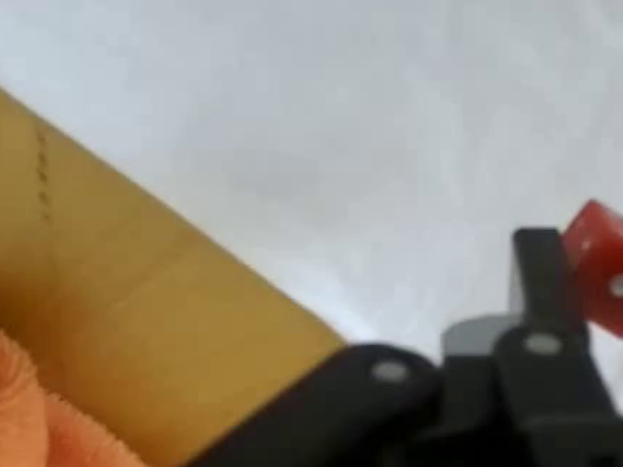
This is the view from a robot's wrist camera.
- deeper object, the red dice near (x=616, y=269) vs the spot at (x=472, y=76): spot at (x=472, y=76)
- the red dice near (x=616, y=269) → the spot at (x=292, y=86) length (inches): 3.5
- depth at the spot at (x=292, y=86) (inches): 8.8
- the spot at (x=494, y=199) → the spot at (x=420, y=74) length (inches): 1.4
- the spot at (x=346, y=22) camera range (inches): 8.6
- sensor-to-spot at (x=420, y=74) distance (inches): 8.8
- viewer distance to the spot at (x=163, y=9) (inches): 8.5
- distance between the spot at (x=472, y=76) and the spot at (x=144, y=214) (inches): 3.1
